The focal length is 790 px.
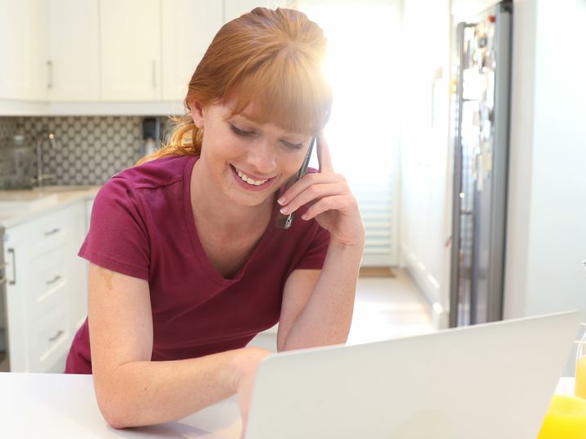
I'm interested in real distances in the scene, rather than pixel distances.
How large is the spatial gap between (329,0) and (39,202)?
3.55 metres

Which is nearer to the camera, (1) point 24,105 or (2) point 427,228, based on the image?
(1) point 24,105

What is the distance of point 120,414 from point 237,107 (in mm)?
432

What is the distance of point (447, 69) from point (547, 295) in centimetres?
204

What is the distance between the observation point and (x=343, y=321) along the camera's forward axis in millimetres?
1280

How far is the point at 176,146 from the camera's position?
4.58 feet

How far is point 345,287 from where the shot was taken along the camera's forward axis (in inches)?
50.1

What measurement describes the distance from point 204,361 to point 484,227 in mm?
2436

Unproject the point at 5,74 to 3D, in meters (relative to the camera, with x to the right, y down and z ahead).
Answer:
(-1.42, -0.71, 3.83)

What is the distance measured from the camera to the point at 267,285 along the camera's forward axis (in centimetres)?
133

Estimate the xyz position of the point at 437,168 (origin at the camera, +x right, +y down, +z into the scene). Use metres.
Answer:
(0.89, -0.32, 4.92)

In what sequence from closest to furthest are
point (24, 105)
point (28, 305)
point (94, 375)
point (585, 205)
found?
point (94, 375), point (585, 205), point (28, 305), point (24, 105)

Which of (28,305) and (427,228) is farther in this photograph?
(427,228)

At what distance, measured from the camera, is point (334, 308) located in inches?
49.9

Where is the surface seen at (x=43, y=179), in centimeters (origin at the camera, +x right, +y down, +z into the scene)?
(-151, -24, 471)

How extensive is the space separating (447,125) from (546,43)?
181cm

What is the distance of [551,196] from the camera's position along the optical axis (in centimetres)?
277

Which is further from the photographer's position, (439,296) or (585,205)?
(439,296)

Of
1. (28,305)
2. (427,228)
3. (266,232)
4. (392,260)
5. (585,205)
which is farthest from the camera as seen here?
(392,260)

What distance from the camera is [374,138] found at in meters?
6.65

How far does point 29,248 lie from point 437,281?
2.62 metres

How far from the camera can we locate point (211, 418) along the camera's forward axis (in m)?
1.09

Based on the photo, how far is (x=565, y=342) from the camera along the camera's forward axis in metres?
0.80
